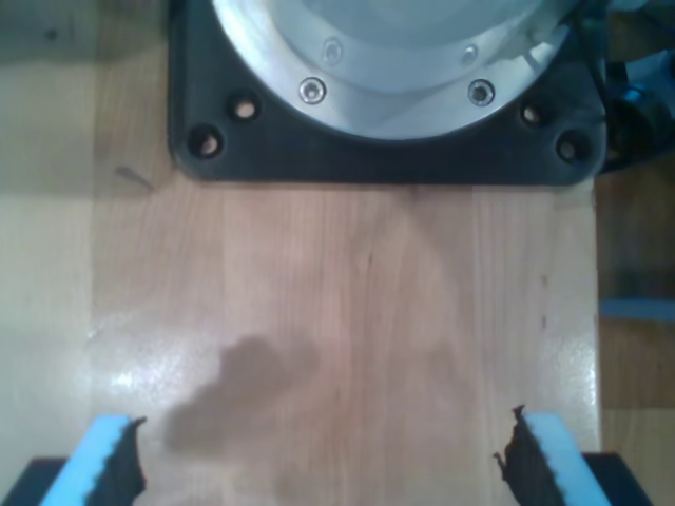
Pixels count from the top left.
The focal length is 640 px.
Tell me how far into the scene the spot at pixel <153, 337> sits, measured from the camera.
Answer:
0.212 meters
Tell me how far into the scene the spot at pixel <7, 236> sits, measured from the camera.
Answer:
0.211 meters
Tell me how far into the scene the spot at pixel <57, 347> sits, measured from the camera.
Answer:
0.211 meters
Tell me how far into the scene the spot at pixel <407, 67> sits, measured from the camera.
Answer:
0.157 meters
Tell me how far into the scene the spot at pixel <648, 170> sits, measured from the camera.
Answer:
1.008 meters
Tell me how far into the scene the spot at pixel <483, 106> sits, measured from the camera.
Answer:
0.197 meters
